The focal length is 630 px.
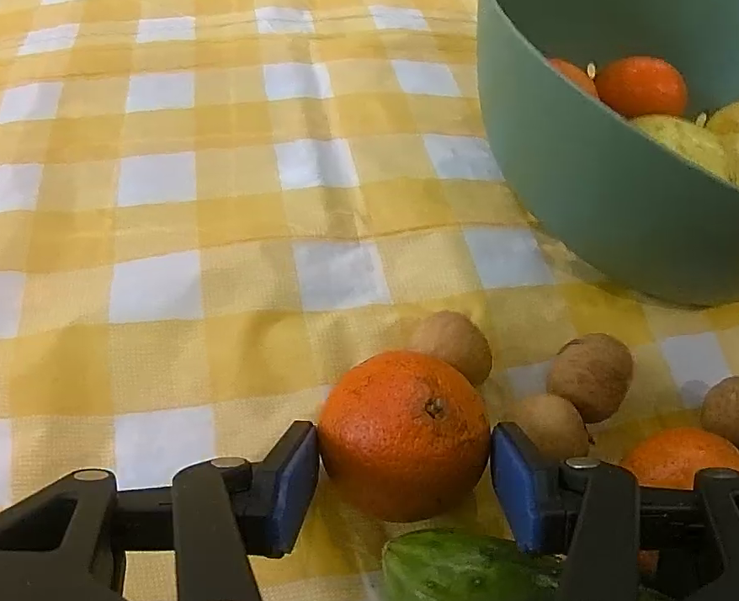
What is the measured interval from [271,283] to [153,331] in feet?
0.137

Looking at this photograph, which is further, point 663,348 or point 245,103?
point 245,103

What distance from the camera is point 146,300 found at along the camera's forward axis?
7.61 inches

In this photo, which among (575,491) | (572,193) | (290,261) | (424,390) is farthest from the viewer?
(290,261)

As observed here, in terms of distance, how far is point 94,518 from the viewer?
8.4 cm

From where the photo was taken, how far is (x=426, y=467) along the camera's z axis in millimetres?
135

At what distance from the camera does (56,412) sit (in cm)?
16.7

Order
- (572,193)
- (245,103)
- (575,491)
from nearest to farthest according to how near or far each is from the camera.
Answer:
(575,491) < (572,193) < (245,103)

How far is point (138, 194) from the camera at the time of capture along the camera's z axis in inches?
8.65

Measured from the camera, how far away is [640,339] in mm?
212

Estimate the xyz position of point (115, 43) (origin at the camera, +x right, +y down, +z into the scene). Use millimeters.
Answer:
(-127, -125, 274)

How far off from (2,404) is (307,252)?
113mm

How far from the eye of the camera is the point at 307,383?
0.604 feet

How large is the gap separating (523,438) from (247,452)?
0.079m

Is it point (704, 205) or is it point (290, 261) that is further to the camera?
point (290, 261)

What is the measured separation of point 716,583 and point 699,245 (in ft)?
0.445

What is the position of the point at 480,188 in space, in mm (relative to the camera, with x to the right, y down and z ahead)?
(43, -44, 242)

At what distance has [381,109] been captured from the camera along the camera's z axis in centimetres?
26.6

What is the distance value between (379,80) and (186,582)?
25.0 centimetres

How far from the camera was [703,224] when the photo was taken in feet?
0.531

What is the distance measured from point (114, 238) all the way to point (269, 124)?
0.082 meters

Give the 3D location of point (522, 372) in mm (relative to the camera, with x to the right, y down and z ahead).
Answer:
(49, 23, 197)

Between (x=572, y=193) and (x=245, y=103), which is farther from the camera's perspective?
(x=245, y=103)
